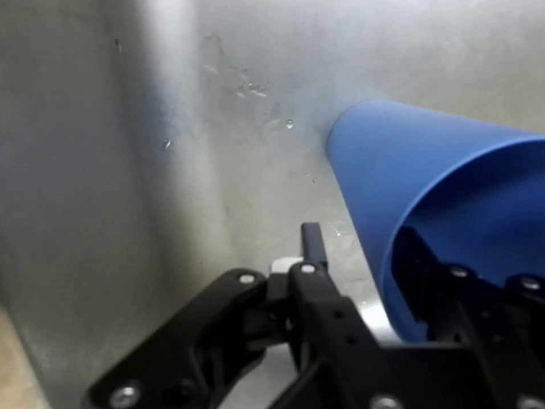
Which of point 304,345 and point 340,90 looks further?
point 340,90

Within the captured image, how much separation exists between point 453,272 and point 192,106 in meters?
0.180

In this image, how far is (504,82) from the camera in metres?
0.267

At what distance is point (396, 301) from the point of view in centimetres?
14.7

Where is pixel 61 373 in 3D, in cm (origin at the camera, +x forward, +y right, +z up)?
(13.5, -6.7, -5.4)

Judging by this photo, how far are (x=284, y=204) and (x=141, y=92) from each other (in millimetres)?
115

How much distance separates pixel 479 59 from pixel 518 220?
12.7cm

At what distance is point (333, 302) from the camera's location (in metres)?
0.102

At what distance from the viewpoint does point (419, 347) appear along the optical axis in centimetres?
9.5

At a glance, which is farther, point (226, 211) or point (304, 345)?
point (226, 211)

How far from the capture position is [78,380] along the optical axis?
5.66 inches

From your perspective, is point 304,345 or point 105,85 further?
point 105,85

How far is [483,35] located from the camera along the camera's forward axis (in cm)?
25.3

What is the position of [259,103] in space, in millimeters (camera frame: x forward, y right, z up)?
(256, -8, 62)

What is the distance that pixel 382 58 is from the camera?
253 millimetres

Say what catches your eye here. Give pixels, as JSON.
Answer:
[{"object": "cup", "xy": [402, 153]}]

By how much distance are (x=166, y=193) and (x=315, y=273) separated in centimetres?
15.6

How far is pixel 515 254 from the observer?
0.182m
